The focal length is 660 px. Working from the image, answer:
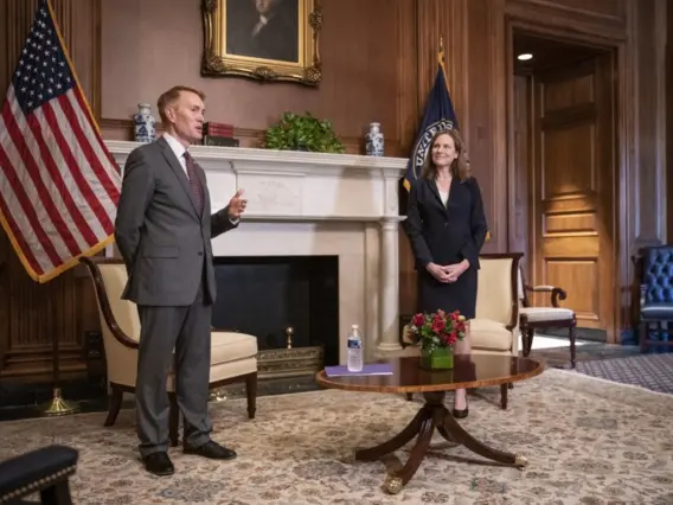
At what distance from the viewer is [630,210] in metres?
7.07

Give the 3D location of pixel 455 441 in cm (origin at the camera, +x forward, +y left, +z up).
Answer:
(286, -52, -82)

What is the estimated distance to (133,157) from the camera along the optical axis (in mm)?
2763

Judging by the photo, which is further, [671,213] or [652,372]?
[671,213]

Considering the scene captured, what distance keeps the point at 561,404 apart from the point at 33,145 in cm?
358

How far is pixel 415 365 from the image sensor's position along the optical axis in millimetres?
2926

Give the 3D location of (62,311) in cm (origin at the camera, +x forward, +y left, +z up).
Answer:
(443, 185, -39)

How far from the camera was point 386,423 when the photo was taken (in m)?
3.55

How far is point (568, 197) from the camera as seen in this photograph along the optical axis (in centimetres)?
767

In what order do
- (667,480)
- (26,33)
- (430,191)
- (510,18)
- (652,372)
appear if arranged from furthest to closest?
1. (510,18)
2. (652,372)
3. (26,33)
4. (430,191)
5. (667,480)

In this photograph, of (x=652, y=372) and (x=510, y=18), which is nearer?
(x=652, y=372)

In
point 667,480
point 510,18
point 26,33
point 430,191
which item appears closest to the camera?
point 667,480

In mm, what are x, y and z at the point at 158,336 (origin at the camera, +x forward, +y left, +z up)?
(2762, 748, -350)

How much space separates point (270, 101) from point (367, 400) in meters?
2.45

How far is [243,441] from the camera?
3.24 m

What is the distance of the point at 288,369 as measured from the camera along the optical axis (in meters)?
5.18

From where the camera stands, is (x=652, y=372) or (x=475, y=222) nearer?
(x=475, y=222)

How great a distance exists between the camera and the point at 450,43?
5804mm

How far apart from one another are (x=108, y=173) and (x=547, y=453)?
2989 mm

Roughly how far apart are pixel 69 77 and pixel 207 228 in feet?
6.22

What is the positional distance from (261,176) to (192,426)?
235 centimetres

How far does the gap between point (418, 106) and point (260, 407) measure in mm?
3000

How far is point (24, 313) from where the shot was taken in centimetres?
435
